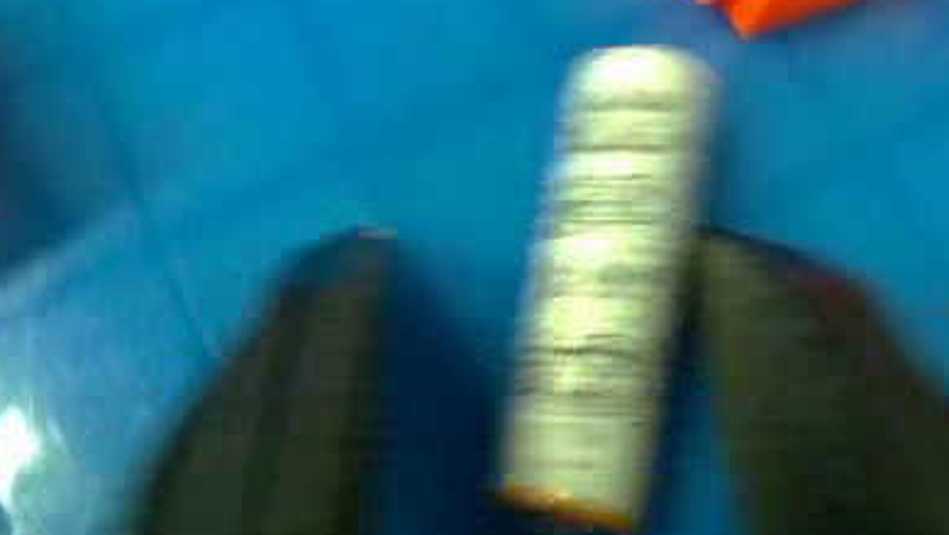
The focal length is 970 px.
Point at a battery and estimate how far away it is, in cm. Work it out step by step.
Position in the image: (606, 282)
Edge pixels: (566, 521), (649, 44)
Span in the image = sqrt((649 - 566)^2 + (521 - 44)^2) = 484 px
Physical span: about 5.2 cm
Distance = focal length * physical span / span in the image = 970 * 5.2 / 484 = 10.4 cm
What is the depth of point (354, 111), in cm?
11.8
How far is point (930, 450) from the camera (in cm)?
6.7
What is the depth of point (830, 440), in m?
0.073
